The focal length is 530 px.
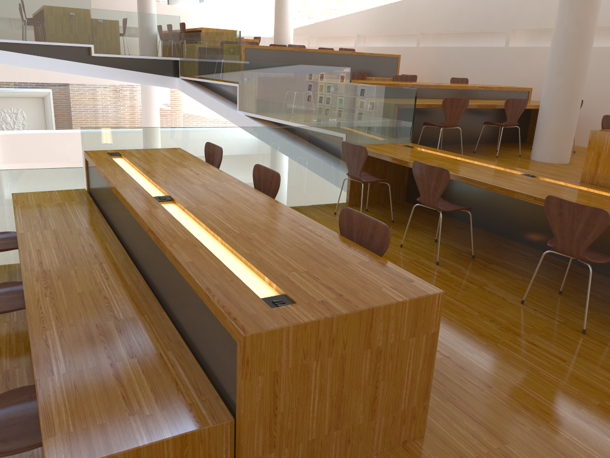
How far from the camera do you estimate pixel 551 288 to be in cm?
349

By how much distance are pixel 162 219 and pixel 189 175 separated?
3.35 feet

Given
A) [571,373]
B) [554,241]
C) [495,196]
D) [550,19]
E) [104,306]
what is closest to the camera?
[104,306]

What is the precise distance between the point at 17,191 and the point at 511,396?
3737 mm

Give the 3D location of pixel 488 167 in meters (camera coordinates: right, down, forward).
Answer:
(1.49, -0.50, 4.31)

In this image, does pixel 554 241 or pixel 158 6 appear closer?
pixel 554 241

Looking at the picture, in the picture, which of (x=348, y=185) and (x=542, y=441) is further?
(x=348, y=185)

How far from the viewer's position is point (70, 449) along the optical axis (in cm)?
146

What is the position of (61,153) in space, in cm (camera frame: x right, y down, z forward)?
(-642, -199, 1393)

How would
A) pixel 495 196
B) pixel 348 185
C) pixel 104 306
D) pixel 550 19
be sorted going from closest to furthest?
pixel 104 306
pixel 495 196
pixel 348 185
pixel 550 19

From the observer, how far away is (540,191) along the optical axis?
139 inches

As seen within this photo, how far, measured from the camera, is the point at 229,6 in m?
15.2

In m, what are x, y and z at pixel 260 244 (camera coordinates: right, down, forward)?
(-0.19, 0.06, 2.23)

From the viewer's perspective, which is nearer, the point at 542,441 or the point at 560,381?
the point at 542,441

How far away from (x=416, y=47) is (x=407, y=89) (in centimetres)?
565

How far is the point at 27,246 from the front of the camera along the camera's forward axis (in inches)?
116

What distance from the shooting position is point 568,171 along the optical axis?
5657mm

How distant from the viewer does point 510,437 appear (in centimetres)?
205

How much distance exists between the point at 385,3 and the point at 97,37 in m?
5.96

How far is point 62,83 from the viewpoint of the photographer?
13.5 m

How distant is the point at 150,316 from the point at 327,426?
3.00 ft

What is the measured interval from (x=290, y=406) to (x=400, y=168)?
13.5 ft

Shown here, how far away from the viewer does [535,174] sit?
410cm
